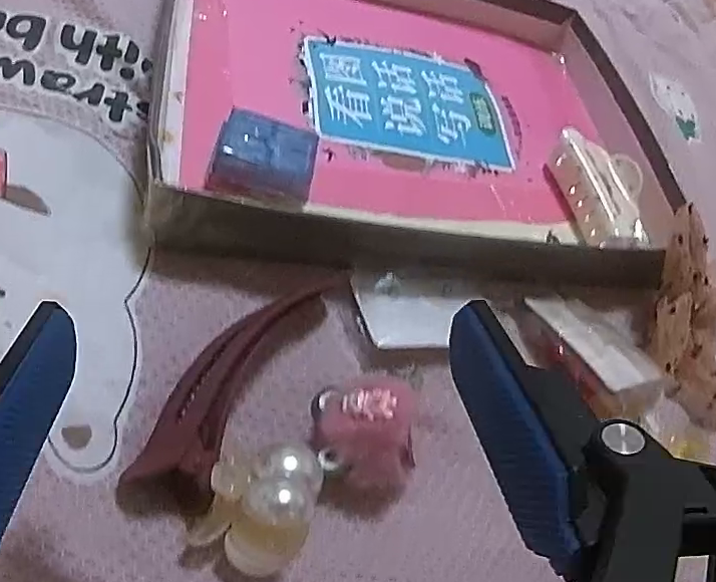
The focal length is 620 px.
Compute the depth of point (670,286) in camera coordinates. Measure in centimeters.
29.2
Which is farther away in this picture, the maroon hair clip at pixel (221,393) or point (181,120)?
point (181,120)
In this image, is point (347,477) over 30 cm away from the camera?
no
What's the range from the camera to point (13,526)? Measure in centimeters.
15.4
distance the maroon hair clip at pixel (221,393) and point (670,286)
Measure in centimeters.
22.7
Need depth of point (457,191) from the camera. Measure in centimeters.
31.8
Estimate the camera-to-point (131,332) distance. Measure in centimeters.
20.8
